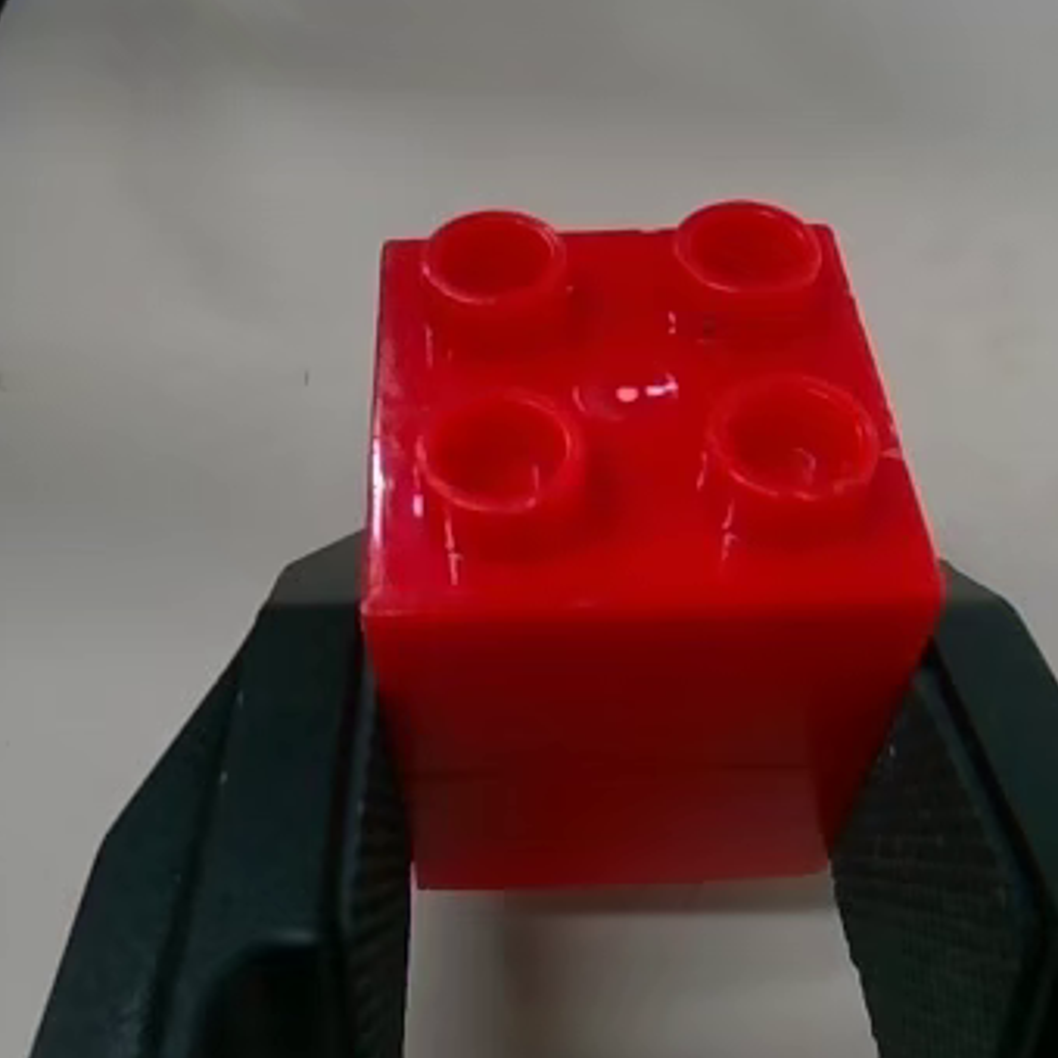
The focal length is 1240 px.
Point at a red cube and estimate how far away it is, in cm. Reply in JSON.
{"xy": [651, 577], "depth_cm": 6.8}
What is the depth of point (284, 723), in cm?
6.8
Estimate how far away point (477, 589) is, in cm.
6.8
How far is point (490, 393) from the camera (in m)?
0.073
